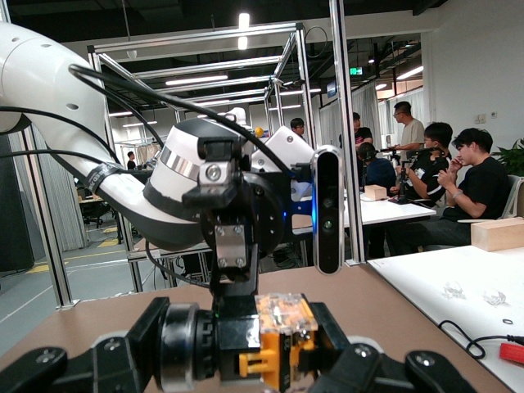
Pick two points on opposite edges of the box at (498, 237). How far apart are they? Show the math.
Physical size ≈ 11.5 cm
Edges: (496, 220), (500, 250)
Apparent size = √((500 − 496)² + (250 − 220)²) = 30 px
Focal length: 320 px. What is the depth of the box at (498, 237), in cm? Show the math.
Distance = focal length × physical size / apparent size = 320 × 11.5 / 30 = 122.7 cm
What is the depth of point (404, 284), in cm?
104.4
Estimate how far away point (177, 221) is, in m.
0.33
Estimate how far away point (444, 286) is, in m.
0.99
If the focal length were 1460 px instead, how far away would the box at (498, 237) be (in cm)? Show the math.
Distance = focal length × physical size / apparent size = 1460 × 11.5 / 30 = 559.7 cm
